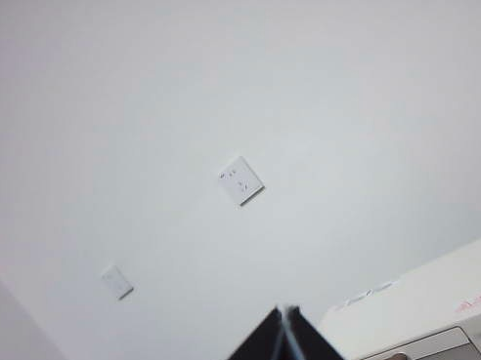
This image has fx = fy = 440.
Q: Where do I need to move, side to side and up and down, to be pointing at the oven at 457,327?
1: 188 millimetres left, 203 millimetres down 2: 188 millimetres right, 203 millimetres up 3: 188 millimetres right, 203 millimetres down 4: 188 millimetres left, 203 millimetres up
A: 3
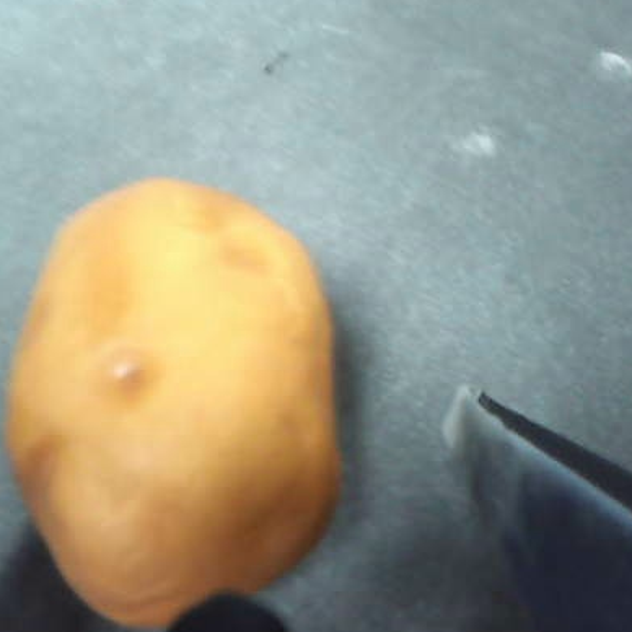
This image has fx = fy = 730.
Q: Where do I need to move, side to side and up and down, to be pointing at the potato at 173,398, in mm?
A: 7 millimetres left, 10 millimetres up.
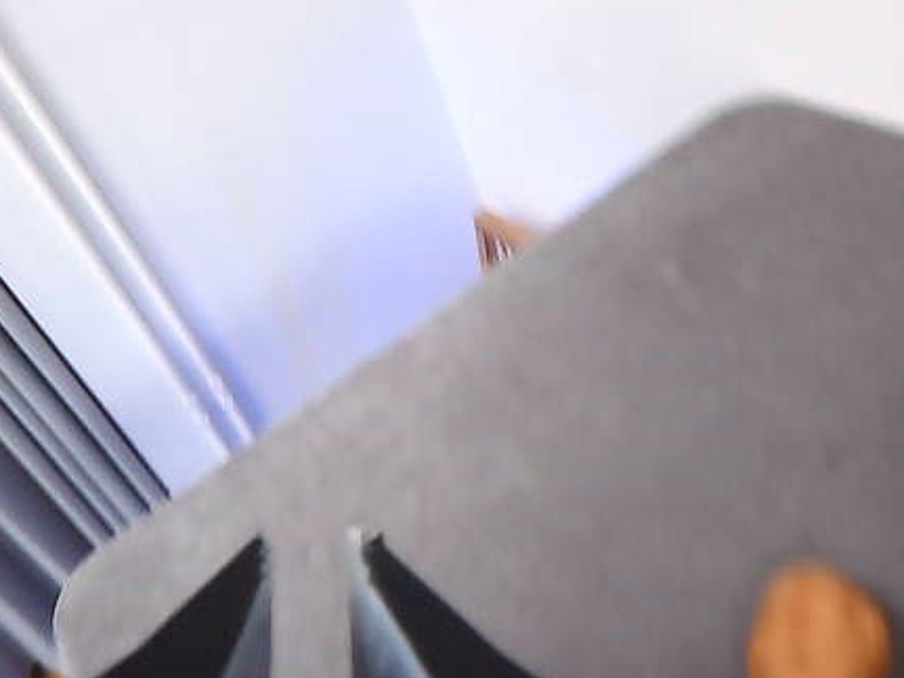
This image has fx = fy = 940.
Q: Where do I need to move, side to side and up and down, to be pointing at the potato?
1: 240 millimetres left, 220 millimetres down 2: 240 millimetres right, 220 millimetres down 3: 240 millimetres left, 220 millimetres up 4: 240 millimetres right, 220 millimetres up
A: 2
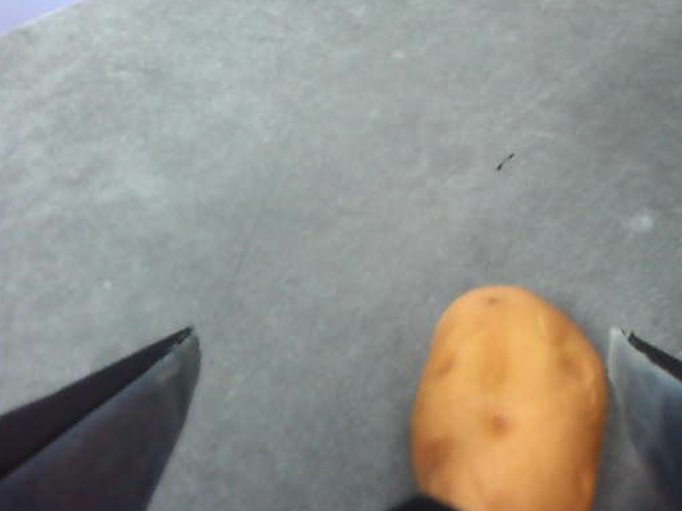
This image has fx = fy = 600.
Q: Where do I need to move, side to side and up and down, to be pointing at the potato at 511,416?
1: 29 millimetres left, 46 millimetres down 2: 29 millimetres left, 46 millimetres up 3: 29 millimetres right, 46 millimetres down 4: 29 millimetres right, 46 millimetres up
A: 3
